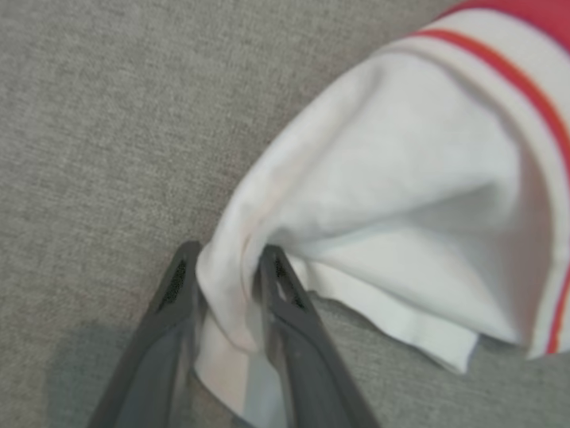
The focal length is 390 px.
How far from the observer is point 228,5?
113 mm

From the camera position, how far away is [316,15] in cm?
12.0

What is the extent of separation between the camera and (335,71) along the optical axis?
0.12 m

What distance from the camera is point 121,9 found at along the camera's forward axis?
4.21 inches

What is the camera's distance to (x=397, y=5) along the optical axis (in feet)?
0.42

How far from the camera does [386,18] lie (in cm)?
12.6

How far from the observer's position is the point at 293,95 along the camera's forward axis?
115 mm
